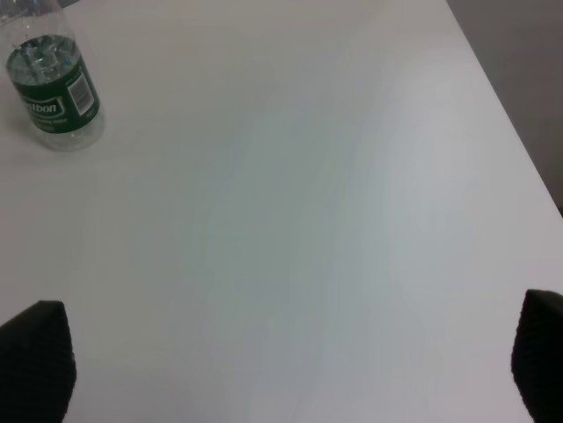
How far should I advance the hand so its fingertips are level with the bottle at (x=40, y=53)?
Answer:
About 12.2 in.
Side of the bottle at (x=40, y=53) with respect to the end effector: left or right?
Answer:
Left.
